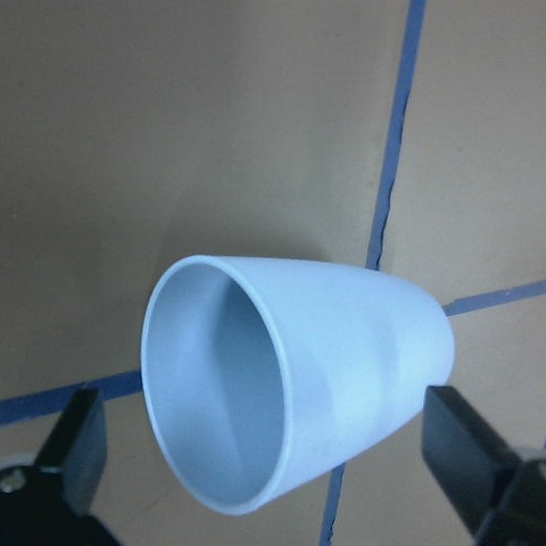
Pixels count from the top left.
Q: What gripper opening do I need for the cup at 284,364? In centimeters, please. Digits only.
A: 7.3
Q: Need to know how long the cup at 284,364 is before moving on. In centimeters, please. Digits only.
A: 11.0
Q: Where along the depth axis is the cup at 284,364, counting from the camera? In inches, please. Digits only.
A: 5.4
